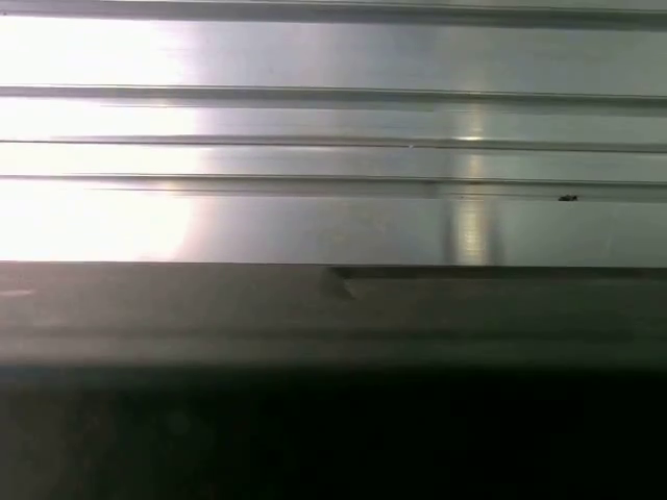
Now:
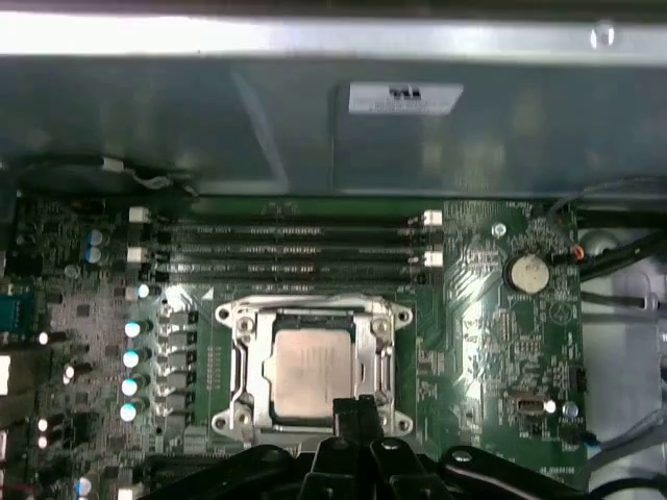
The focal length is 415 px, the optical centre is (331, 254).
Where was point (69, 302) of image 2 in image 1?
out of view
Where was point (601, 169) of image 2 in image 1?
out of view
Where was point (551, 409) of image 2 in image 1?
out of view
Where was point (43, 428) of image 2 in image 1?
out of view
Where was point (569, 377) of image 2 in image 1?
out of view
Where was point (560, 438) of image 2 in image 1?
out of view
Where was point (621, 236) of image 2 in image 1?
out of view
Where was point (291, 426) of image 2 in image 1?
out of view
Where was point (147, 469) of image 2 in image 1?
out of view
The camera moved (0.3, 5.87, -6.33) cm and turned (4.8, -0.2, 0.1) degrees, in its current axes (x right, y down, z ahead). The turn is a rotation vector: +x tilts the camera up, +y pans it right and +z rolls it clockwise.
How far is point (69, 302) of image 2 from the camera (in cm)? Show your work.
In image 1: out of view, so can't triangulate
Estimated depth ≈ 21.6 cm
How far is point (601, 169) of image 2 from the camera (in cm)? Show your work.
In image 1: out of view, so can't triangulate
Estimated depth ≈ 17.5 cm
